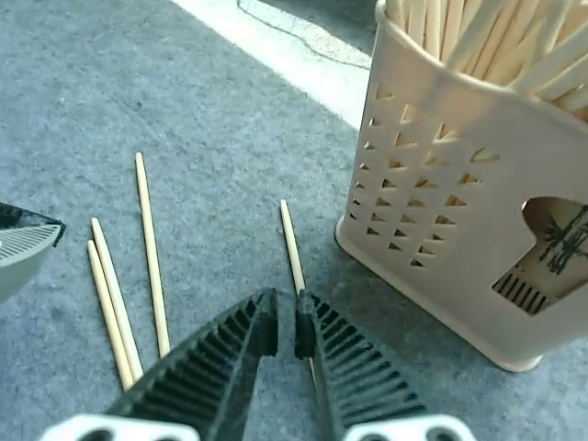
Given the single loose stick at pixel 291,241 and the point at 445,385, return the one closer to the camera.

The point at 445,385.

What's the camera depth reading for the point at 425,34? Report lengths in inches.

Roughly 6.0 inches.

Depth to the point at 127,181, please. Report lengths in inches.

Roughly 11.5 inches.

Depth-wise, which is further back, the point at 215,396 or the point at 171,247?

The point at 171,247.

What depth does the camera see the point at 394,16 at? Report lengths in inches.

Roughly 5.6 inches.

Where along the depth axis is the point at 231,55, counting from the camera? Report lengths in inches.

Roughly 14.9 inches.

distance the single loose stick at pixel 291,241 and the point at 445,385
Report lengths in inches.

Roughly 4.8 inches.

